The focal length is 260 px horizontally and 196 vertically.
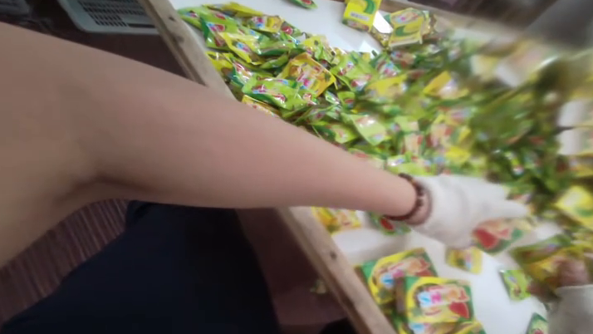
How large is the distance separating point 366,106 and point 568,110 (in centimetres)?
35.7

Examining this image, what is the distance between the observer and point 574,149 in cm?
35.5

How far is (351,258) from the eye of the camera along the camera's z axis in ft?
0.839

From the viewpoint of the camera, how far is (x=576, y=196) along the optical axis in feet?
1.145

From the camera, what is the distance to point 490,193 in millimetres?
221

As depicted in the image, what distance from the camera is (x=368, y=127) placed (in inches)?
13.57

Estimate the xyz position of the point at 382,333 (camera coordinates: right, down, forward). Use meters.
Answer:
(0.071, 0.195, 0.190)

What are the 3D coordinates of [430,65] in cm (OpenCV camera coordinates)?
(25.2, -25.1, 50.2)

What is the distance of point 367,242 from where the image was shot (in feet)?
0.897

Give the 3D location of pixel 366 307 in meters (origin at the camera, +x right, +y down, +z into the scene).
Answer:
(0.060, 0.168, 0.205)

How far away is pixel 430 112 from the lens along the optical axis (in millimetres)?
373

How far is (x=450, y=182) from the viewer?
22.6cm

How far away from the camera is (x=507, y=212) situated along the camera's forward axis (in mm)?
212

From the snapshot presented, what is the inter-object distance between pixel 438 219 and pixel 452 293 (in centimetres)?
12.0
